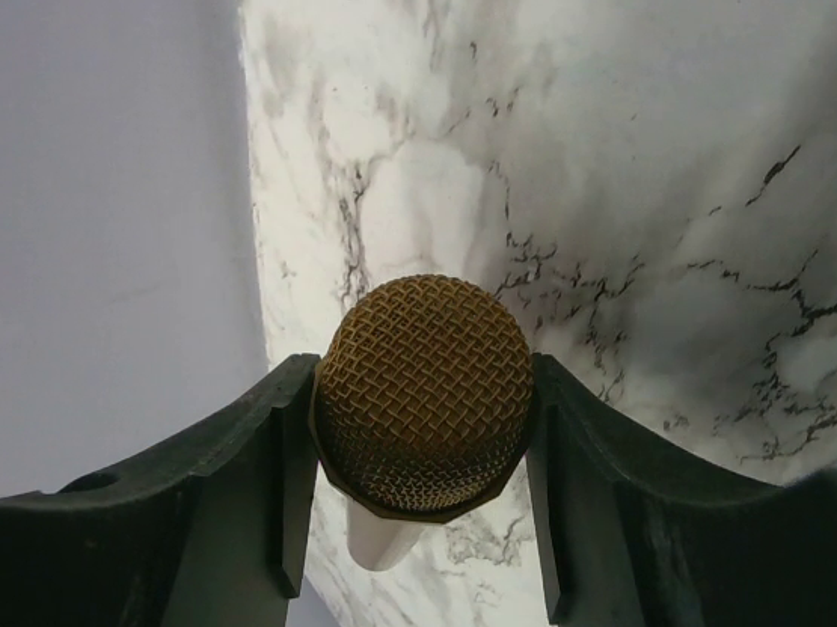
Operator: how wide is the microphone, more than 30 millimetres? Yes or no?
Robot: yes
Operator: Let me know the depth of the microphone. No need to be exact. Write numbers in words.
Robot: one hundred sixteen millimetres
